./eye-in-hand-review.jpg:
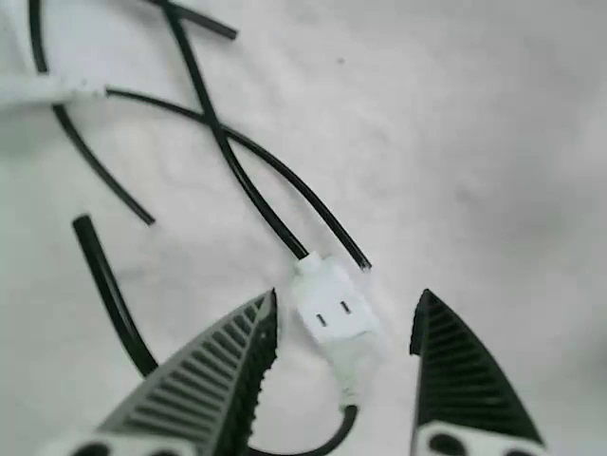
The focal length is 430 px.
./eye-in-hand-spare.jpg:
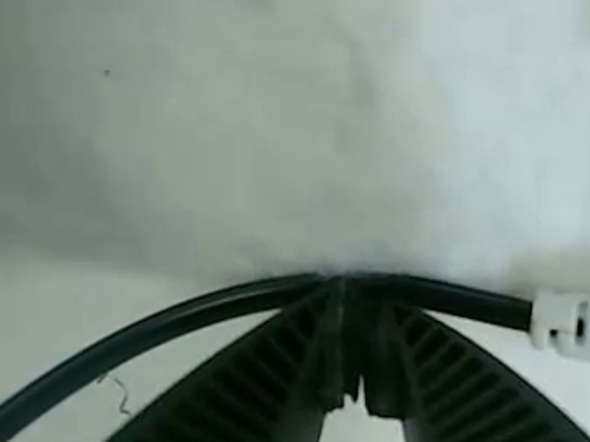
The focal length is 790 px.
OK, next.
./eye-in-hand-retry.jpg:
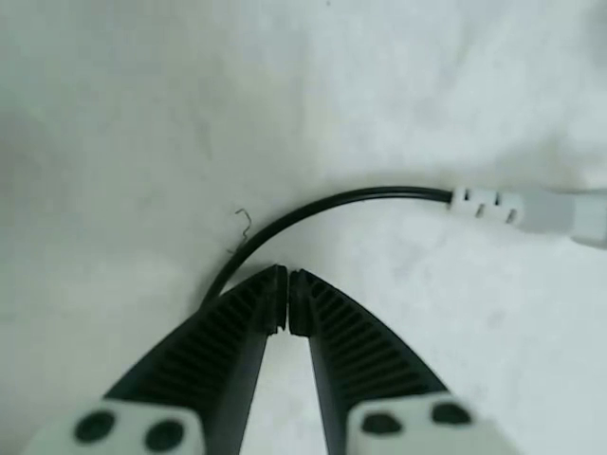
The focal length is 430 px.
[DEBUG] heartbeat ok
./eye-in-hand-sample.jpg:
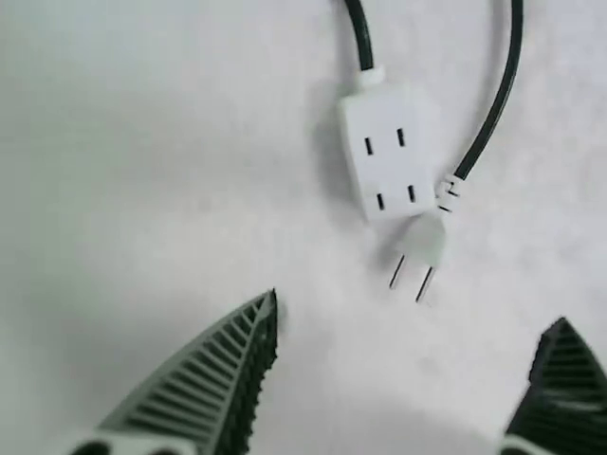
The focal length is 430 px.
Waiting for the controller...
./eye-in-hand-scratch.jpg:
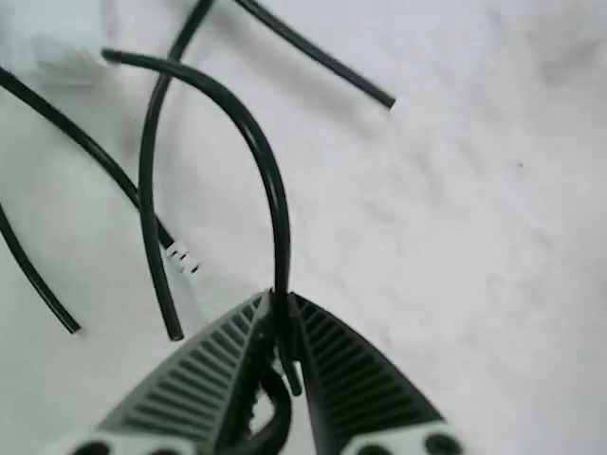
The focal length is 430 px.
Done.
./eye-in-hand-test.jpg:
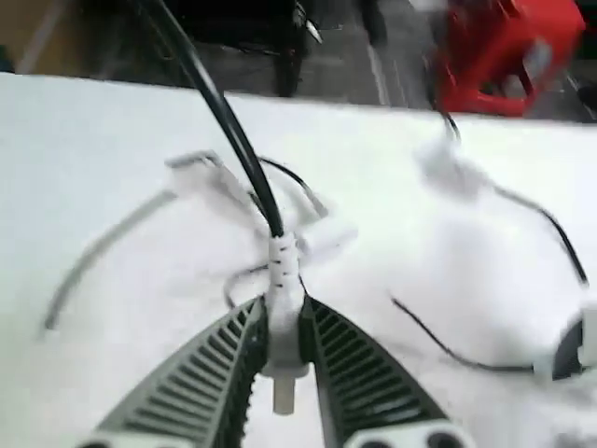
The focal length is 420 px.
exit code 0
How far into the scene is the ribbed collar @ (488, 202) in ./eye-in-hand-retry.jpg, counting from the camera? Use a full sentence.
The distance from the camera to the ribbed collar @ (488, 202) in ./eye-in-hand-retry.jpg is 5.6 inches.
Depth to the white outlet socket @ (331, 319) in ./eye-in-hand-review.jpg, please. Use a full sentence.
The white outlet socket @ (331, 319) in ./eye-in-hand-review.jpg sits 7.3 inches from the camera.
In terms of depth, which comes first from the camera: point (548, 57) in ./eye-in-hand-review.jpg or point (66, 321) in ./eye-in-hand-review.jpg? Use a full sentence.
When point (548, 57) in ./eye-in-hand-review.jpg and point (66, 321) in ./eye-in-hand-review.jpg are compared by distance to the camera, the closer is point (548, 57) in ./eye-in-hand-review.jpg.
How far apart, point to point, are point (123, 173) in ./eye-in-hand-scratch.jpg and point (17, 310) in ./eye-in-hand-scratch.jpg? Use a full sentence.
Measured in 3D, the distance from point (123, 173) in ./eye-in-hand-scratch.jpg to point (17, 310) in ./eye-in-hand-scratch.jpg is 3.7 inches.
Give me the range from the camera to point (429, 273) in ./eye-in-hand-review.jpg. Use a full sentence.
The photo places point (429, 273) in ./eye-in-hand-review.jpg at a depth of 8.0 inches.
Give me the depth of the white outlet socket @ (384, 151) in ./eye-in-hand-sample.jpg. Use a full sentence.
From where the picture was taken, the white outlet socket @ (384, 151) in ./eye-in-hand-sample.jpg is about 6.9 inches away.
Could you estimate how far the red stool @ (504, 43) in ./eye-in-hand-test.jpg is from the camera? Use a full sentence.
The distance between the lens and the red stool @ (504, 43) in ./eye-in-hand-test.jpg is 53.5 inches.
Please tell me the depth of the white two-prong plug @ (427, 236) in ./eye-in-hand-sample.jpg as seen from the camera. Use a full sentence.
The camera is separated from the white two-prong plug @ (427, 236) in ./eye-in-hand-sample.jpg by 7.9 inches.
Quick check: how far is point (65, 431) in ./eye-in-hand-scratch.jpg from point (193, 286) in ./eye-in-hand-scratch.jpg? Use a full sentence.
The distance of point (65, 431) in ./eye-in-hand-scratch.jpg from point (193, 286) in ./eye-in-hand-scratch.jpg is about 4.6 inches.
